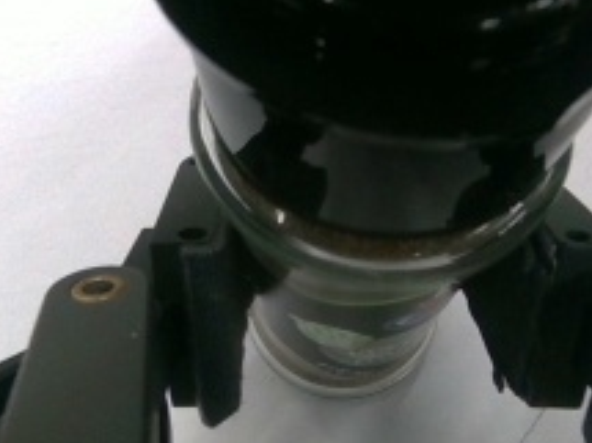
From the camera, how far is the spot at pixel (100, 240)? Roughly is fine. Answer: approx. 15 cm
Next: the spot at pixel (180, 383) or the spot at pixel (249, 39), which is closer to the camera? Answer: the spot at pixel (249, 39)
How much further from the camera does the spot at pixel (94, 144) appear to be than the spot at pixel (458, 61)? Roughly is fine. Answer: approx. 12 cm
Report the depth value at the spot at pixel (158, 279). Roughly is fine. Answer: approx. 6 cm
